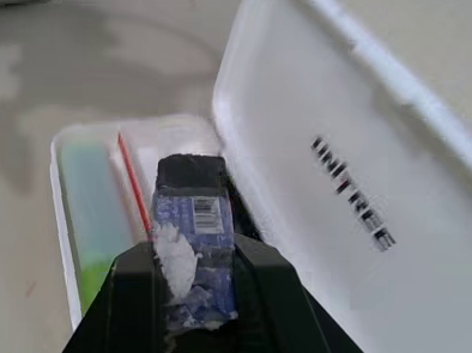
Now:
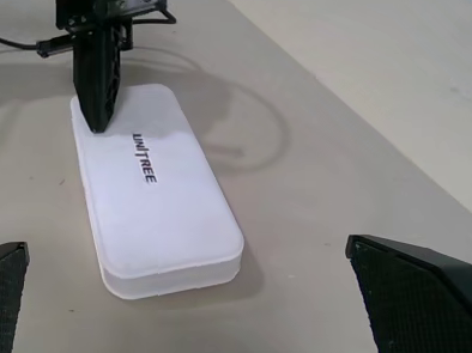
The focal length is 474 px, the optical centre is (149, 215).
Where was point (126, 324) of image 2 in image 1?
out of view
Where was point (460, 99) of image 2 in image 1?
out of view
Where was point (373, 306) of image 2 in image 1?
on the gripper
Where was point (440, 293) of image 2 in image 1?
on the gripper
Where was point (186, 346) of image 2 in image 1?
out of view
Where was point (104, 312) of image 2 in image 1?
out of view
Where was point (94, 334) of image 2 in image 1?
out of view
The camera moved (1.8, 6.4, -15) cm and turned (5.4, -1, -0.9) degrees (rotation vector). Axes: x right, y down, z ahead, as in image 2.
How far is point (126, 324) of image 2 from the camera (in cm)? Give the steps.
Same point in image 1: out of view, so can't triangulate
Depth by eye ≈ 26.6 cm
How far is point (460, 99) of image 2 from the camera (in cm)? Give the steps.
Same point in image 1: out of view, so can't triangulate
Depth by eye ≈ 48.1 cm
